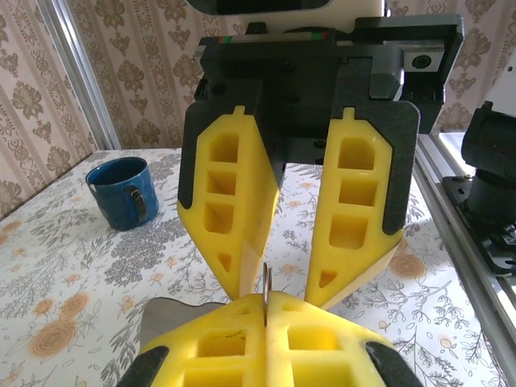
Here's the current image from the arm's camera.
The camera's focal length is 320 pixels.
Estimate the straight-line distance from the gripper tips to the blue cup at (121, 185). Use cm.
39.5 cm
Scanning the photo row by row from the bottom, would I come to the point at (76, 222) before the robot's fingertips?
no
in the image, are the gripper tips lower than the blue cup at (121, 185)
yes
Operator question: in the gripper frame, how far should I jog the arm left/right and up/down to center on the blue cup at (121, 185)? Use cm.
left: 19.7 cm / down: 10.8 cm
